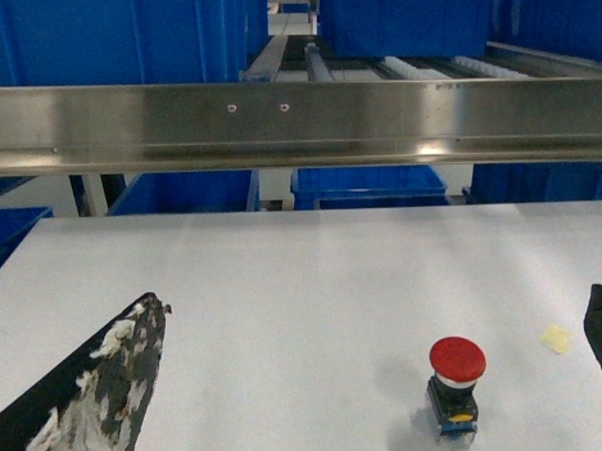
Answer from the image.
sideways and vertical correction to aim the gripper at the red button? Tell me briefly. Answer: Slide 7.5 centimeters right and 20.7 centimeters down.
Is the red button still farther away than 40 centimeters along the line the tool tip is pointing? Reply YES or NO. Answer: NO
